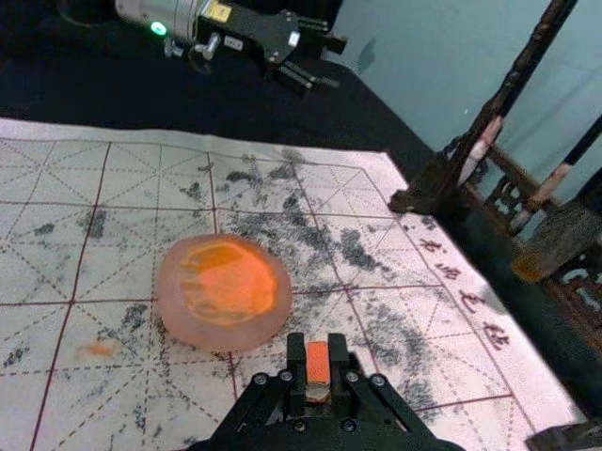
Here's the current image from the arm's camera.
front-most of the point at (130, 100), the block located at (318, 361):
the block located at (318, 361)
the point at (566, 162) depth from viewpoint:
10.5 inches
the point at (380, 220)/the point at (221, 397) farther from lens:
the point at (380, 220)
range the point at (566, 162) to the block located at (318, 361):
9.5 inches
